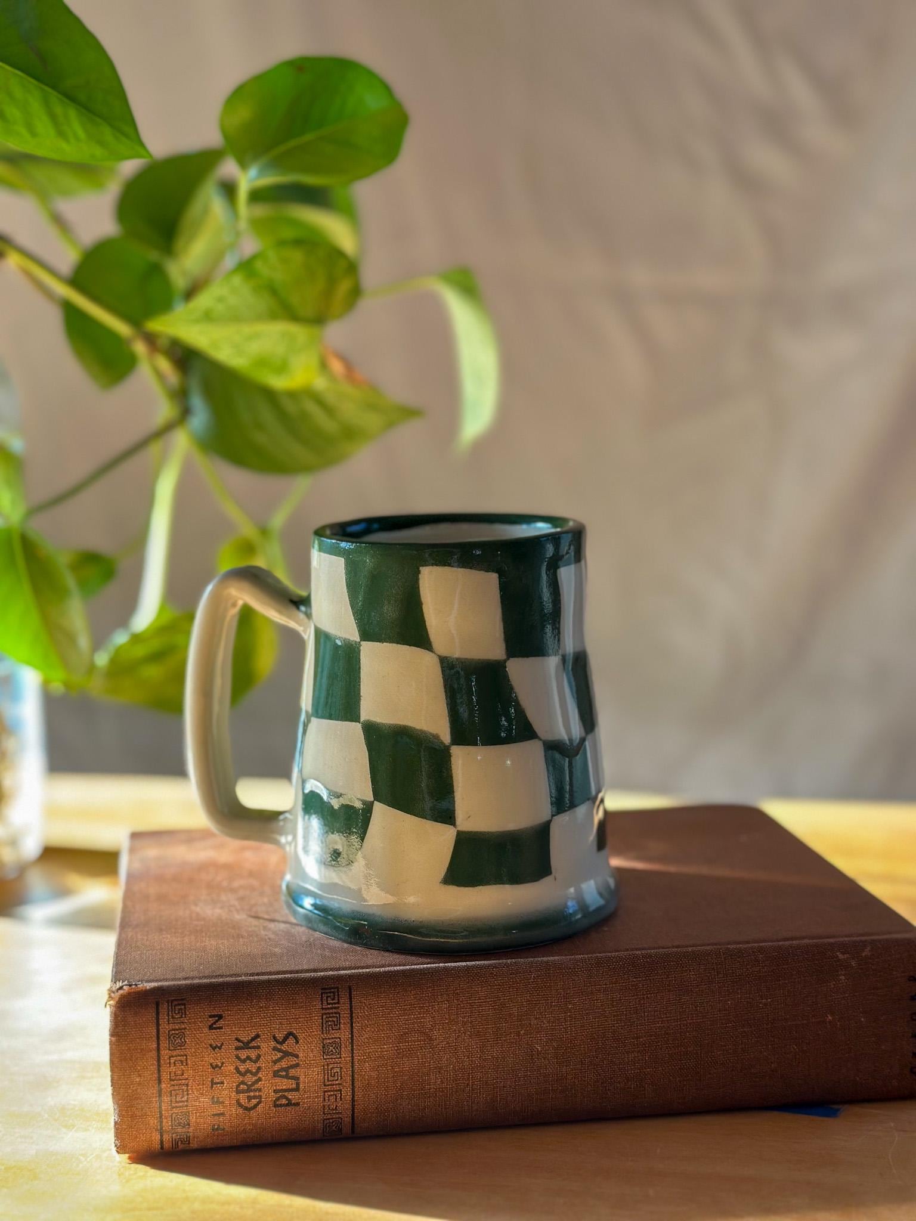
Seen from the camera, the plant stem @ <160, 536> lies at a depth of 68 cm.
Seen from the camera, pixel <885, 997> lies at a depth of 50 cm.
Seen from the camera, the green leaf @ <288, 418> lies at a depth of 61 cm.
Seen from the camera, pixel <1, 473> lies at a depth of 60 cm.
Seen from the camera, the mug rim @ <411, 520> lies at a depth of 55 cm.
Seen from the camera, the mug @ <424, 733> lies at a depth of 49 cm.
